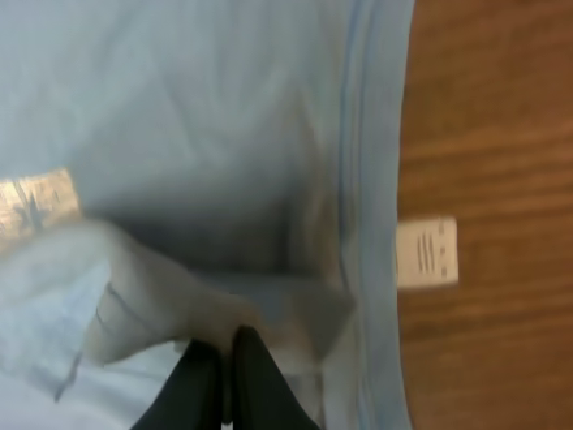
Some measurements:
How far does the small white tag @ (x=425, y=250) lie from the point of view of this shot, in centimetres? 16.6 cm.
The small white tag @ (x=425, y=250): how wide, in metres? Approximately 0.023 m.
